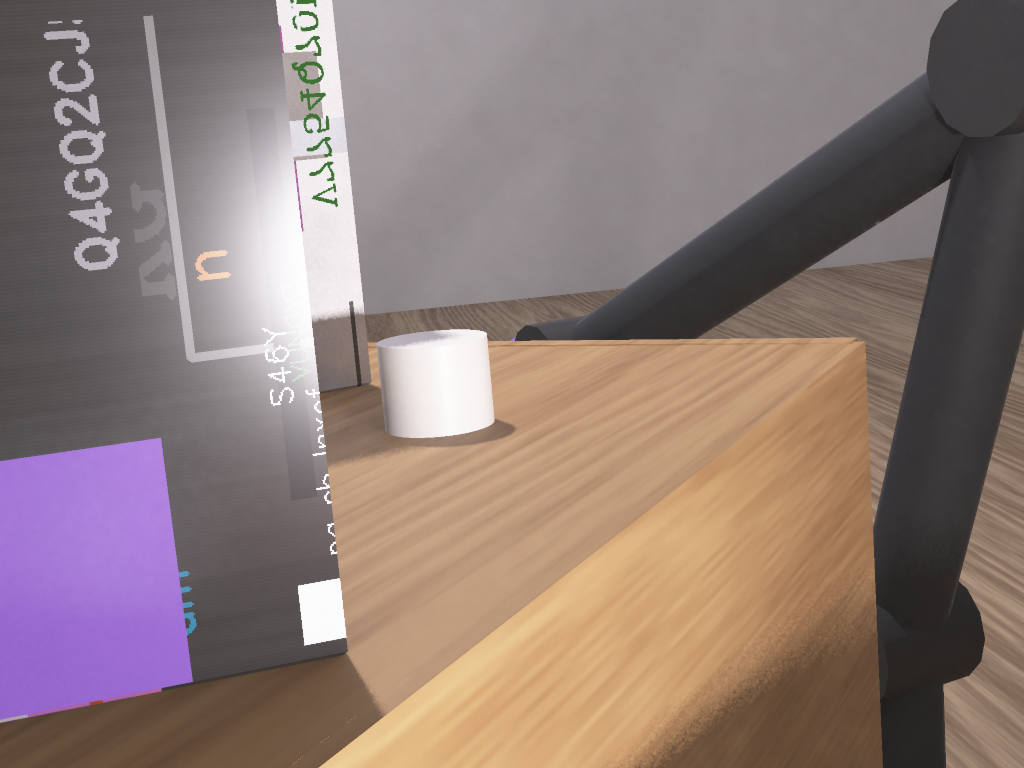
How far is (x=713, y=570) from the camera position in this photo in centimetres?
32.7

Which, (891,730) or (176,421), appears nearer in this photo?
(176,421)

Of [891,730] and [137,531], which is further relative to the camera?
[891,730]

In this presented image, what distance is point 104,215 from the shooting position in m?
0.203

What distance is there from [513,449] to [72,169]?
0.170 metres

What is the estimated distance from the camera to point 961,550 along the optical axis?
2.288ft

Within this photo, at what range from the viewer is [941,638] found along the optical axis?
0.718 m

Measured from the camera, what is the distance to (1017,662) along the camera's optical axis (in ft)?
3.301

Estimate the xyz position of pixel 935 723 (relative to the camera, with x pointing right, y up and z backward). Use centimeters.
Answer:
(21.2, -17.0, -73.2)

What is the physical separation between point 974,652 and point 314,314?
0.435m

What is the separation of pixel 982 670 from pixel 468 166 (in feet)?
7.542

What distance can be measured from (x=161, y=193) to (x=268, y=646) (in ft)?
0.226

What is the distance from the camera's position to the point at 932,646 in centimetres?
71.5

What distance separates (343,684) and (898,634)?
54.3cm

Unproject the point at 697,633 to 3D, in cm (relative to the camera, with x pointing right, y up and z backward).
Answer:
(4.0, -5.4, -31.7)

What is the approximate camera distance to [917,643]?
2.331ft

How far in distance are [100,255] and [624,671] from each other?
13.1 centimetres

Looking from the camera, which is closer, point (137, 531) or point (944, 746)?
point (137, 531)

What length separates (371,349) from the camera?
53.2cm

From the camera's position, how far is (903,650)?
2.318 feet

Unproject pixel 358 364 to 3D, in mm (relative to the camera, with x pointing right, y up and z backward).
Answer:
(-48, 6, -456)
